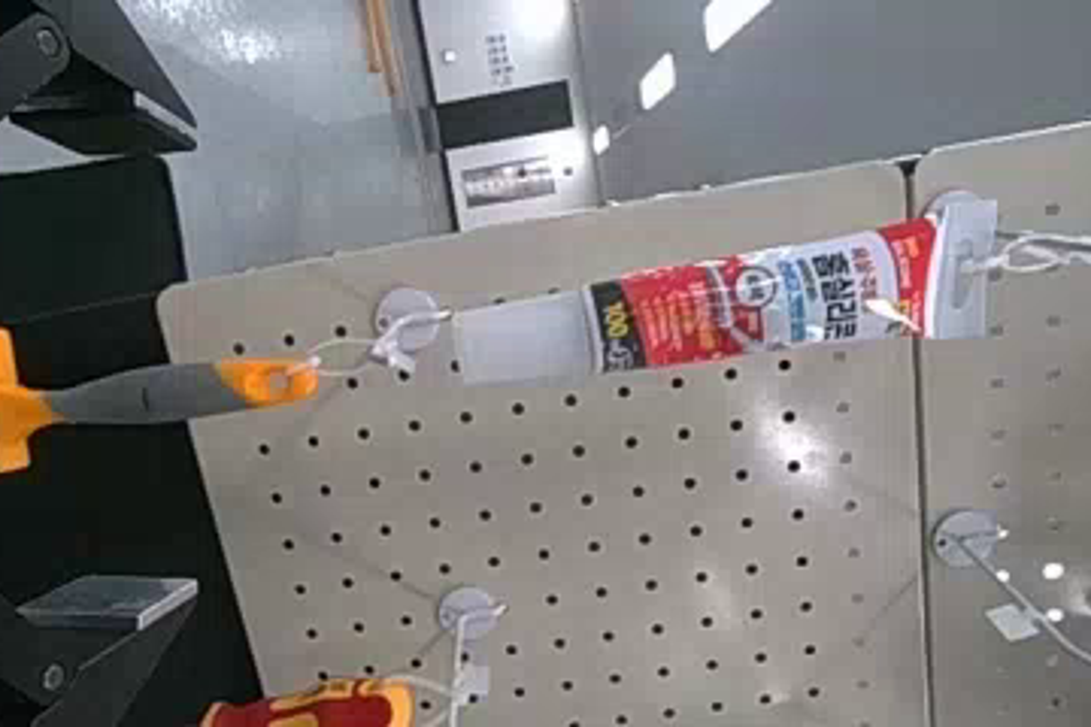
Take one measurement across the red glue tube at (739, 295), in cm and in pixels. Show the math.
True size ~ 20.6 cm
Edge pixels: (454, 331), (983, 265)
Size in pixels = sqrt((983 - 454)**2 + (331 - 265)**2) = 533 px
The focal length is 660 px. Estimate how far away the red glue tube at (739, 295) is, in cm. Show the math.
Distance from the camera = focal length * true size / size in pixels = 660 * 20.6 / 533 = 25.5 cm
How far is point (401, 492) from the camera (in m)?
0.371
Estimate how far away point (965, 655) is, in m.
0.385
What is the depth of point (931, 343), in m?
0.347
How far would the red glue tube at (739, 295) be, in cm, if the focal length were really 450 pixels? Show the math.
Distance from the camera = focal length * true size / size in pixels = 450 * 20.6 / 533 = 17.4 cm
